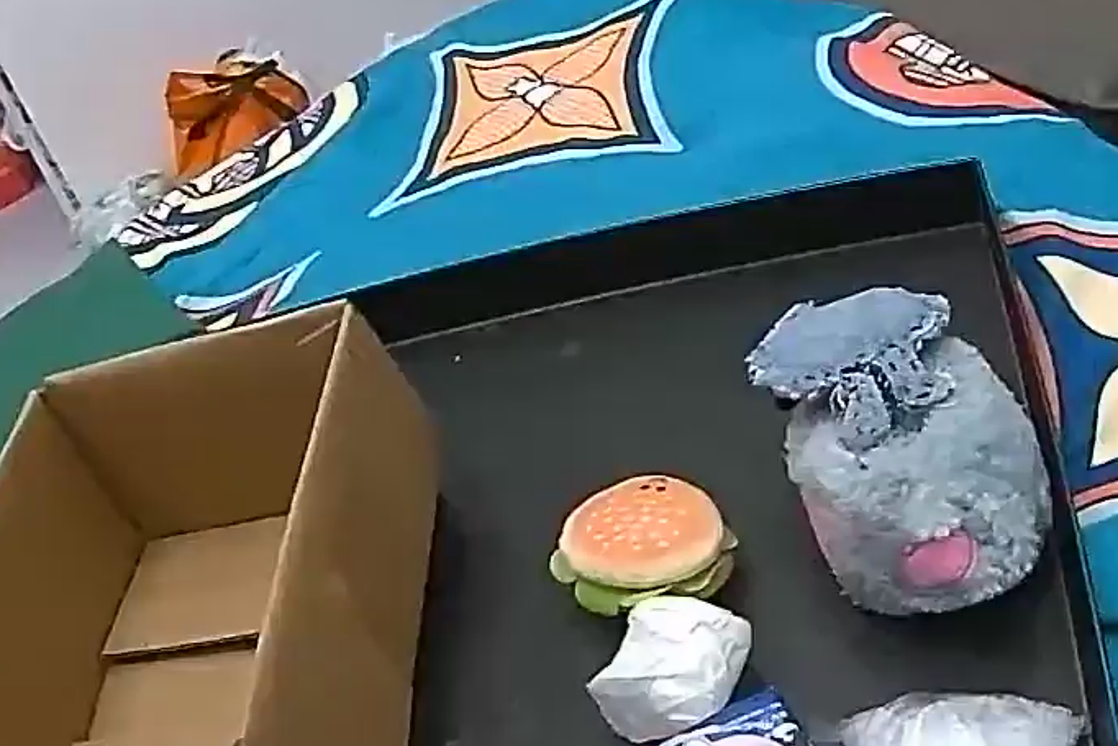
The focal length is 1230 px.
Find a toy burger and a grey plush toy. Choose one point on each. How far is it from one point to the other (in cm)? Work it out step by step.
Toy burger: at (643, 538), depth ≈ 37.7 cm
Grey plush toy: at (917, 471), depth ≈ 33.0 cm
Difference across the image ≈ 7.8 cm
Depth difference = 37.7 − 33.0 = 4.7 cm
Straight-line distance = √(difference across the image² + depth difference²) = √(7.8² + 4.7²) = 9.1 cm
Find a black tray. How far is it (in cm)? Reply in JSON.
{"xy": [571, 368], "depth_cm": 48.6}
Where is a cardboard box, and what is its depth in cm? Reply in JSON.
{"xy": [169, 641], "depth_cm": 43.0}
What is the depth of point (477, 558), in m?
0.435
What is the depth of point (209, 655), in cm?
42.4
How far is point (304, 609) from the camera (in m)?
0.335
